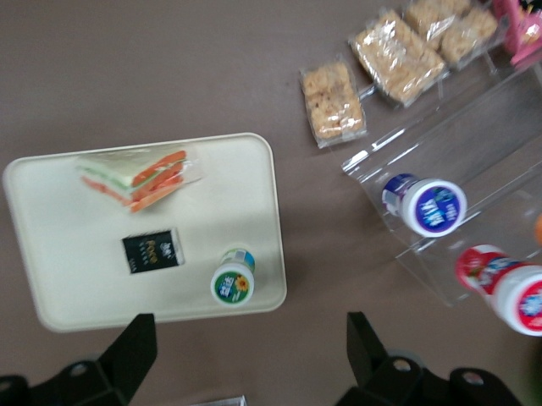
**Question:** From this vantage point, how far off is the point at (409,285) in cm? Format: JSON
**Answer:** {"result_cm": 49.9}

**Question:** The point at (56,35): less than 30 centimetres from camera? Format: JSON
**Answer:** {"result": false}

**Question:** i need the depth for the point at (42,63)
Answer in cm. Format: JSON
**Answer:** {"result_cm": 44.1}

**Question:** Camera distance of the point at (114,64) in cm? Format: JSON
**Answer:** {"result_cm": 44.1}

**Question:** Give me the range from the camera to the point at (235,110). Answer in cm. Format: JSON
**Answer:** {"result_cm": 45.2}

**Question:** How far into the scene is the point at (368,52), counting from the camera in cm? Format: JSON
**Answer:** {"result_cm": 41.6}

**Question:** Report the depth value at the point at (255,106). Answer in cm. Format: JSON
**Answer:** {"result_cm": 45.1}

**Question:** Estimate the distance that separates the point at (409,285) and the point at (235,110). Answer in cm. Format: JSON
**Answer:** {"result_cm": 36.8}

